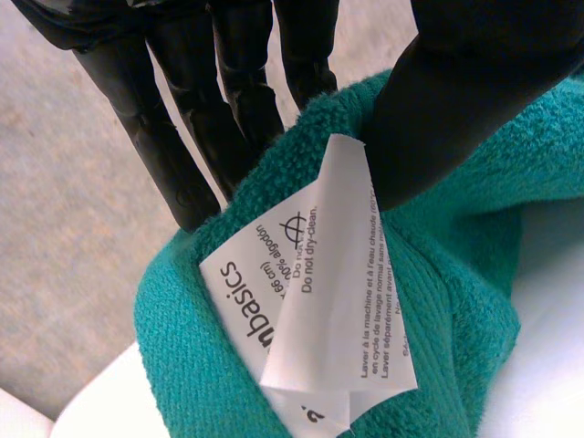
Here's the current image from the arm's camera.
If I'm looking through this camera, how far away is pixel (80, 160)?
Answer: That's 59.4 cm.
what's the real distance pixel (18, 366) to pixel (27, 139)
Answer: ~38.3 cm
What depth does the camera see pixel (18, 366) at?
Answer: 60.6 cm.
